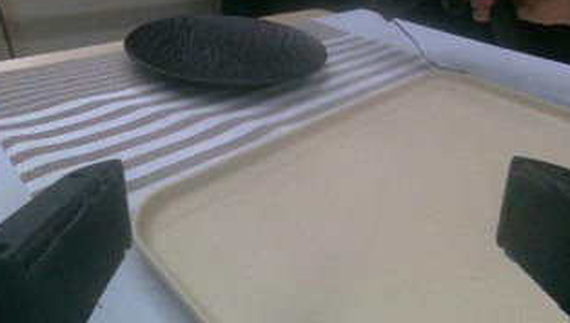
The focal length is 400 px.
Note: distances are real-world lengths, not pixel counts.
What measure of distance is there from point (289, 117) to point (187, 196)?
13.5 cm

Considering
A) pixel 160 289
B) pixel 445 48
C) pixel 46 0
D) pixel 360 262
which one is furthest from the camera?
pixel 46 0

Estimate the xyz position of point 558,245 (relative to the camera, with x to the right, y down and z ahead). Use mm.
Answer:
(52, 16, 76)

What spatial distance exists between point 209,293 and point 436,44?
0.50 metres

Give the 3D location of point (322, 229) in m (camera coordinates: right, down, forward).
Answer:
(0.021, 0.038, 0.224)

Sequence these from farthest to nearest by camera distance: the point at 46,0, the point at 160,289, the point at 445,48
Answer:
the point at 46,0 > the point at 445,48 > the point at 160,289

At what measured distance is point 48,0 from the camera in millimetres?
1292

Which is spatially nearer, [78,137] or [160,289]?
[160,289]

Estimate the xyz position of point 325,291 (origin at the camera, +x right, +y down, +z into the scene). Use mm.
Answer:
(19, 62, 190)

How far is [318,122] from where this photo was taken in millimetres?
308

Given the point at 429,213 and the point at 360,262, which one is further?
the point at 429,213

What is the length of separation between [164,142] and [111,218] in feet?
0.69

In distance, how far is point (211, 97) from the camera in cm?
35.3

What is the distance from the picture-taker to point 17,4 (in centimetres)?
123.4

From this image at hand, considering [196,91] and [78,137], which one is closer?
[78,137]

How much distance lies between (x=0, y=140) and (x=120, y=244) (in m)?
0.25

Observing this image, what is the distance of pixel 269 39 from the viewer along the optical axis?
1.525 feet

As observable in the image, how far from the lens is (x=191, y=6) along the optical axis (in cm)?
169.0

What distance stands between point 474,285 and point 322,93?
0.23 metres

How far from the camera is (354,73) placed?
1.423ft

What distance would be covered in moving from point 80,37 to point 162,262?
1508 millimetres

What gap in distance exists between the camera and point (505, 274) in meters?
0.21

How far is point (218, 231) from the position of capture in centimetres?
21.5
